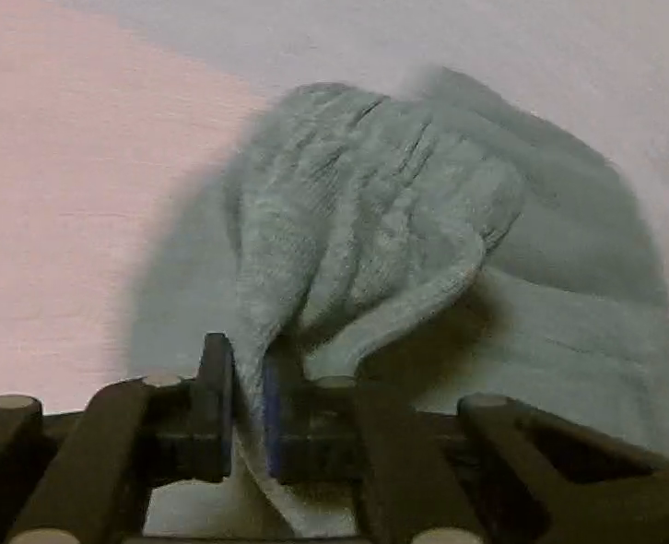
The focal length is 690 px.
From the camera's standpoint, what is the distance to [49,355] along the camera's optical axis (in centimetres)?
27.3

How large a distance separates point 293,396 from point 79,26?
1.146 ft

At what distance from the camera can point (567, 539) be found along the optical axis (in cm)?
7.0

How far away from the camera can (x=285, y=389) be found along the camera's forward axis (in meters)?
0.109

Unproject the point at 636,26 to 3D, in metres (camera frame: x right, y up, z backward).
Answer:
(0.159, 0.121, -0.315)

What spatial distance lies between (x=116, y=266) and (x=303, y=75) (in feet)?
0.432

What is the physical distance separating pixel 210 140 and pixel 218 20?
0.088 metres

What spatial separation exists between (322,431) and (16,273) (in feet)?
0.810

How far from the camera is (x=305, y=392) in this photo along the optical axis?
0.108 m

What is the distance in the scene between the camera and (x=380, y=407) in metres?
0.099

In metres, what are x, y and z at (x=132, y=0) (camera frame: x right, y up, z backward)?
(-0.121, 0.164, -0.382)

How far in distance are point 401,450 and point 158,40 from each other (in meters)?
0.331

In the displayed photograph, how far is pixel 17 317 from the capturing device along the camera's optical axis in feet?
0.931

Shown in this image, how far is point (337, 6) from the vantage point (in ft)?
1.161

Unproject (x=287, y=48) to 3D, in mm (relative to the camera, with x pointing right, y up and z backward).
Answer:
(-23, 116, -344)

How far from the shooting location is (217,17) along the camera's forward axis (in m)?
0.364

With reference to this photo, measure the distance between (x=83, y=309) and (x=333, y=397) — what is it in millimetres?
207

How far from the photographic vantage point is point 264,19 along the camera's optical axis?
0.358 meters
